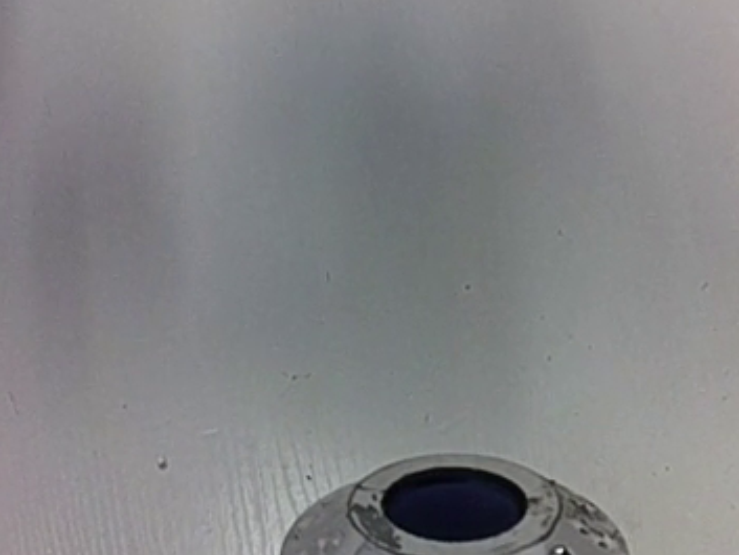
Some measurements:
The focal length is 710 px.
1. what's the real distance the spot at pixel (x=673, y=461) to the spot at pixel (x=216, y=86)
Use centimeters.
28.3
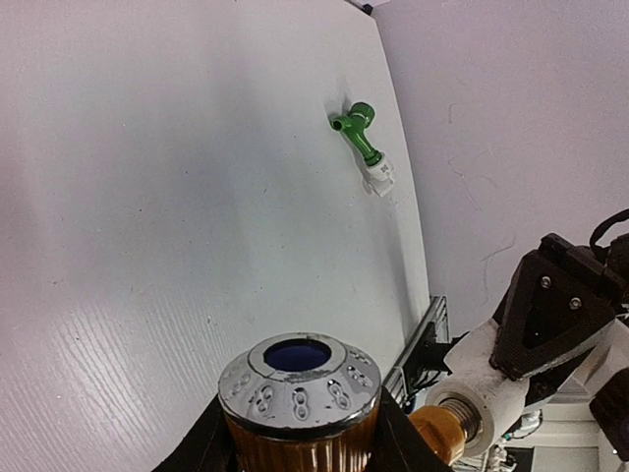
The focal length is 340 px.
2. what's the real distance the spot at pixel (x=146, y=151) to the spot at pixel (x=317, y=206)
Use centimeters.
23.1
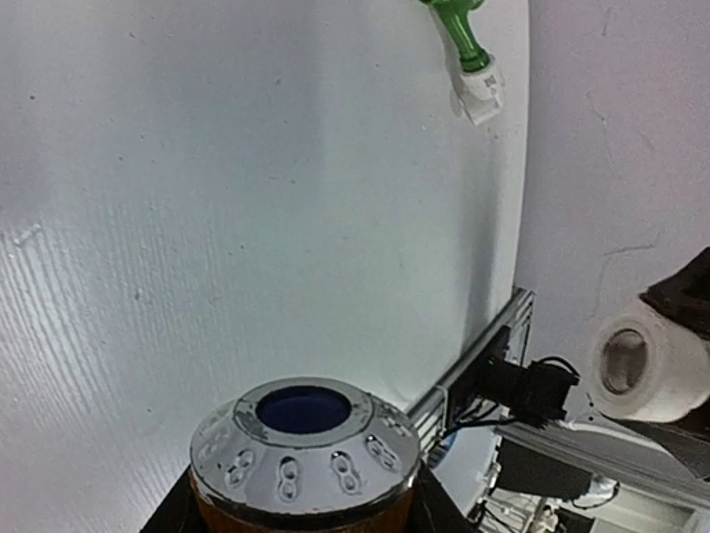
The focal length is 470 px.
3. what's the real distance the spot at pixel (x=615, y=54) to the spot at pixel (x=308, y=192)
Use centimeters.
52.6
